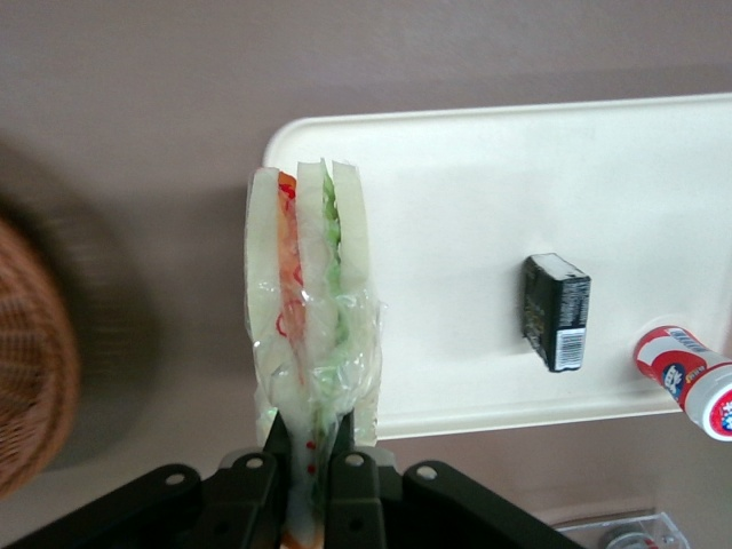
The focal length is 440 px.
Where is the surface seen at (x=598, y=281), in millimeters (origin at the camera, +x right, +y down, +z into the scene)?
(187, 1, 360)

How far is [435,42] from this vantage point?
0.292 metres

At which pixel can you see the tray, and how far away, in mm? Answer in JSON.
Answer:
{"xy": [480, 217], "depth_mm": 335}

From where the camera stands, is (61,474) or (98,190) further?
(61,474)

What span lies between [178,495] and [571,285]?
275 mm

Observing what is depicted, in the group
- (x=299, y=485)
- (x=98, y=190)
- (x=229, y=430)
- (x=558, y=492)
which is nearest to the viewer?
(x=299, y=485)

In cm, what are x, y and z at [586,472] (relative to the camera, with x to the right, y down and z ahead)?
(21.4, 19.0, 43.4)

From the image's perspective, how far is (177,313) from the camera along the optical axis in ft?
1.142

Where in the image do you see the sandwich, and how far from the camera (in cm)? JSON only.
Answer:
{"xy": [307, 300], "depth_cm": 13.6}

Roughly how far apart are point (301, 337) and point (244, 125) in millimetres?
219

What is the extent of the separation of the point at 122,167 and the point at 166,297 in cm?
10.0

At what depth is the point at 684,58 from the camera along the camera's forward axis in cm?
30.4

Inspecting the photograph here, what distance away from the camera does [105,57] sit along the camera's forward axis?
0.927 feet

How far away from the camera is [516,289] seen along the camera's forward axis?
1.176ft

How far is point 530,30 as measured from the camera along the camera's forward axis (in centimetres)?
29.2

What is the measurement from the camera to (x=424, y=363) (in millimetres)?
377

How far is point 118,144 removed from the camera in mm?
301

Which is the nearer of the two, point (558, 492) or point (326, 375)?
point (326, 375)

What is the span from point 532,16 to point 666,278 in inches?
9.10
